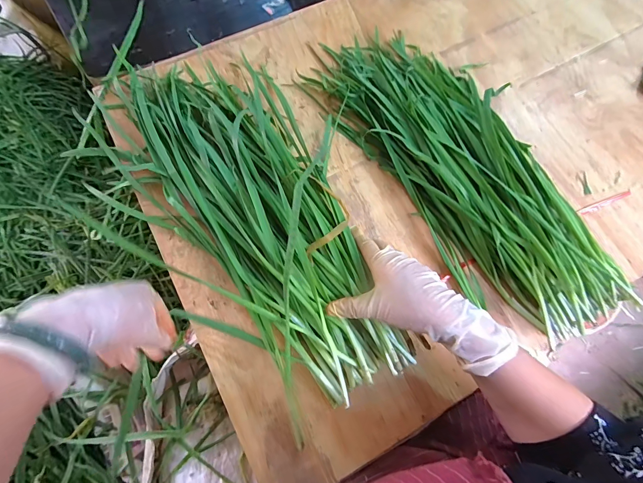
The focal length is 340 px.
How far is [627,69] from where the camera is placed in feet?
1.787

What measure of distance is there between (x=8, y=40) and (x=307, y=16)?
29.05 inches

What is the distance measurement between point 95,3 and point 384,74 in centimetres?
51.9

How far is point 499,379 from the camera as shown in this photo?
0.935 ft

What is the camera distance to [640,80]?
20.97 inches

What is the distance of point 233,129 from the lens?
1.311 feet

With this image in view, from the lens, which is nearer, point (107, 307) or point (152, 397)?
point (107, 307)

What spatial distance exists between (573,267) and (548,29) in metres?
0.444

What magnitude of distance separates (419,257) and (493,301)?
101 mm

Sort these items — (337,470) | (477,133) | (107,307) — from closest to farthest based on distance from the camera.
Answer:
(107,307)
(337,470)
(477,133)

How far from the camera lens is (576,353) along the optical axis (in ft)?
3.005

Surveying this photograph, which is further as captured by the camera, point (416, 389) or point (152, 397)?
point (152, 397)

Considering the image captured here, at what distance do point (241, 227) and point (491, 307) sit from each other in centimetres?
30.8

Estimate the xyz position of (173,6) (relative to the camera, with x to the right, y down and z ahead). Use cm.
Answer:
(-26.0, -41.1, 59.0)

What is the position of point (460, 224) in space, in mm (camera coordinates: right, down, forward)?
(171, -21, 414)

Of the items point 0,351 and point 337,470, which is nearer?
point 0,351

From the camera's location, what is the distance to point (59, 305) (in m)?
0.229

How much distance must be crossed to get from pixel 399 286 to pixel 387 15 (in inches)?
19.44

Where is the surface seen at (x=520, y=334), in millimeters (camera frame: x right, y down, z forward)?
(234, 110, 396)

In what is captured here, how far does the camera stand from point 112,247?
66.9 cm

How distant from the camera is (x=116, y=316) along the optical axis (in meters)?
0.255

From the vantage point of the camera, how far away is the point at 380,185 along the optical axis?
45.4 cm

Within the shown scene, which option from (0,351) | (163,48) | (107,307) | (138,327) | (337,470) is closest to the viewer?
(0,351)
